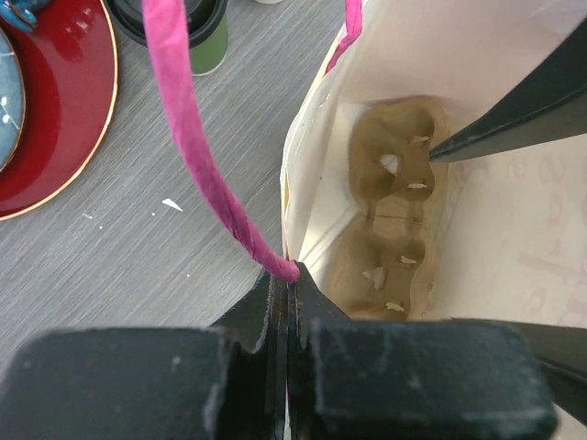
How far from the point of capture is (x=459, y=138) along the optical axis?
0.150m

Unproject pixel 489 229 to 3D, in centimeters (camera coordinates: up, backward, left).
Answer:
(-0.6, -26.3, -14.3)

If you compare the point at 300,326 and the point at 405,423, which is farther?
the point at 300,326

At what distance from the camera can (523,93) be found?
119 mm

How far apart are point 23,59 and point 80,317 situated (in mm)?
263

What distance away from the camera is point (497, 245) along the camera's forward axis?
25.3 cm

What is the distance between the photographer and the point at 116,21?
25.1 centimetres

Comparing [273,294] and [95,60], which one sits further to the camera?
[95,60]

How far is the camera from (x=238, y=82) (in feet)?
1.195

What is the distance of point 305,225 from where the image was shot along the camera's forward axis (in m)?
0.361

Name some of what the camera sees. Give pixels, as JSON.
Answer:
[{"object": "pink handle", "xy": [206, 165]}]

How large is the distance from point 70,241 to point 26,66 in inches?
6.92

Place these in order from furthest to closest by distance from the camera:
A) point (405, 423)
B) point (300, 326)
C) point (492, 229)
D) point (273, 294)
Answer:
1. point (492, 229)
2. point (273, 294)
3. point (300, 326)
4. point (405, 423)

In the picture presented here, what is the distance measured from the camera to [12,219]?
0.363 m

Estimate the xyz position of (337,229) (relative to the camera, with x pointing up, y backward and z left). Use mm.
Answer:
(-8, -368, -44)

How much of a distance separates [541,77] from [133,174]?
0.351m

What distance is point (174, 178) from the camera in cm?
36.9

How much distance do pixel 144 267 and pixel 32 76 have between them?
0.709 feet
